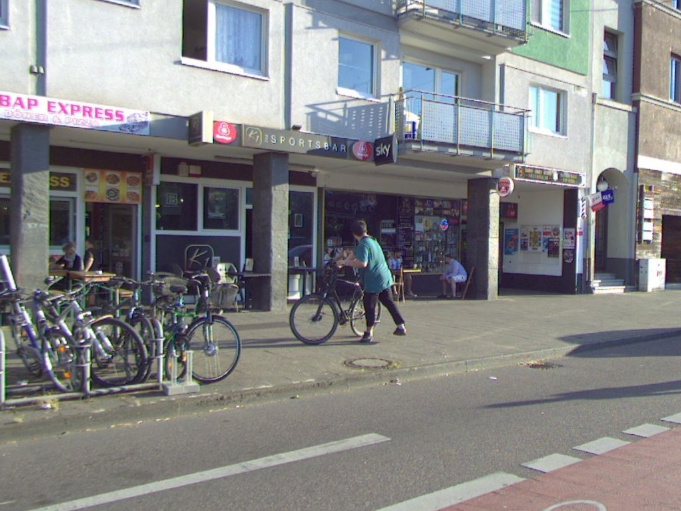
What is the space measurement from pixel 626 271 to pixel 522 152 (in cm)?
764

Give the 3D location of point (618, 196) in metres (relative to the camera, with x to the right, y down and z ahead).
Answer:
(9.22, -1.90, 21.26)

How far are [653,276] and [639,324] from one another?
962 cm

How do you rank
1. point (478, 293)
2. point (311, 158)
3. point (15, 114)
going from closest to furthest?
point (15, 114)
point (311, 158)
point (478, 293)

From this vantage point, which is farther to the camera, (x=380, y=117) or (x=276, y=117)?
(x=380, y=117)

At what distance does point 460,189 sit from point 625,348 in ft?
32.5

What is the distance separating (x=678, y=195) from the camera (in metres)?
22.3

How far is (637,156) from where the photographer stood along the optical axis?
824 inches

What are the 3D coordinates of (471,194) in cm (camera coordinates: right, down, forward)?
(352, -158, 1751)

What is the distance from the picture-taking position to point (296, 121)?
44.2ft

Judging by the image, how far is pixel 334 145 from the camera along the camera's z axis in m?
13.9

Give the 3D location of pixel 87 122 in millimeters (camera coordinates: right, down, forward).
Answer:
(-4086, -2078, 11141)

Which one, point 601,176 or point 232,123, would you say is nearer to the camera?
point 232,123

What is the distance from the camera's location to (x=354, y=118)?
14238 mm

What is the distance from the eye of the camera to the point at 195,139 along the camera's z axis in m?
11.9

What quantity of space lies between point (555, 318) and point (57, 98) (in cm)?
980

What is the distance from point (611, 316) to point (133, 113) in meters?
10.1

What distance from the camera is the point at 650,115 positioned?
69.2 ft

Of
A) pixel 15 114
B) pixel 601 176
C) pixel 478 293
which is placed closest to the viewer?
pixel 15 114

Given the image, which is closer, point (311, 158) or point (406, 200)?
point (311, 158)

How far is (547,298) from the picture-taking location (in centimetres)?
1691

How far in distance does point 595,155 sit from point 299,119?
10499 mm

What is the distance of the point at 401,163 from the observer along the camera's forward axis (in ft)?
50.4
